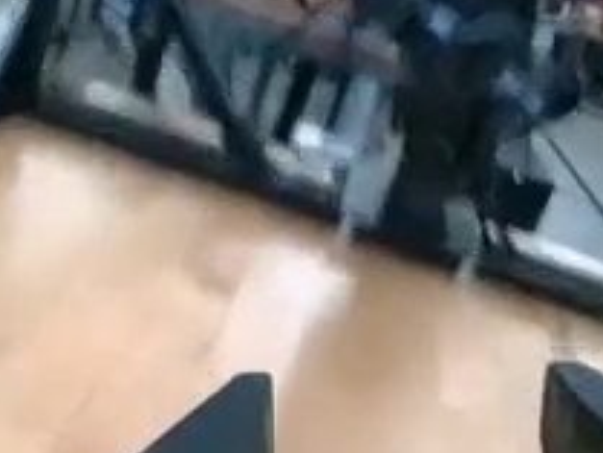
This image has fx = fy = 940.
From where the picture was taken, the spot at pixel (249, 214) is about 30.7 in away.
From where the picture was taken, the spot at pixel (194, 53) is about 31.1 in away.
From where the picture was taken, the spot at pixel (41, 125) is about 31.7 in away.
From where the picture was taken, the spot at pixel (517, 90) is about 24.4 in away.
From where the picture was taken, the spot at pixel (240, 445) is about 3.3 in away.
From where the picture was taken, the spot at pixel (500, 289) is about 32.7 in away.
